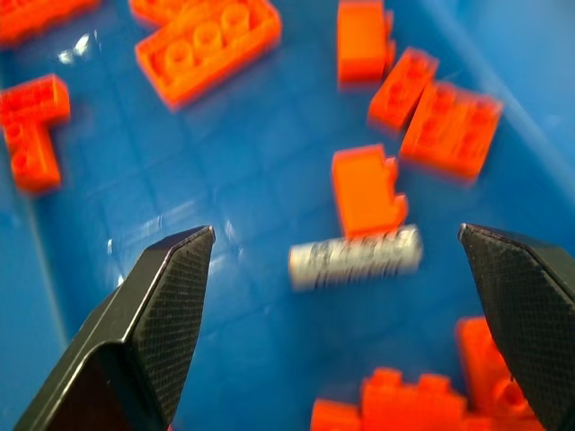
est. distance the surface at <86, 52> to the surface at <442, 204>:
185 mm
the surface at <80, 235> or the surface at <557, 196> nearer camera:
the surface at <557, 196>
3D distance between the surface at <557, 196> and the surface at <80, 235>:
188 mm
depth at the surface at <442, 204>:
136 mm
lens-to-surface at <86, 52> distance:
179 mm
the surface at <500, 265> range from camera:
84 mm
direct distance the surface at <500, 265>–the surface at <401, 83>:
92 mm
